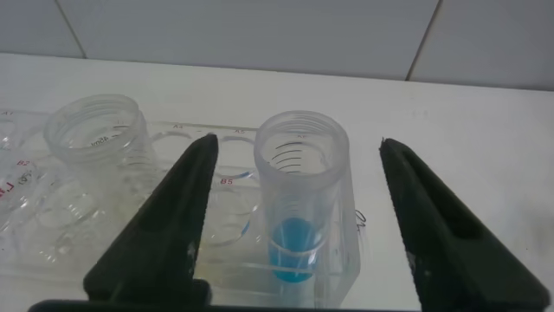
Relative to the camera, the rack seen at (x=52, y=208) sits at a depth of 191 mm.
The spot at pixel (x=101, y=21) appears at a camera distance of 312 mm.
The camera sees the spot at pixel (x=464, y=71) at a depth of 317 mm.
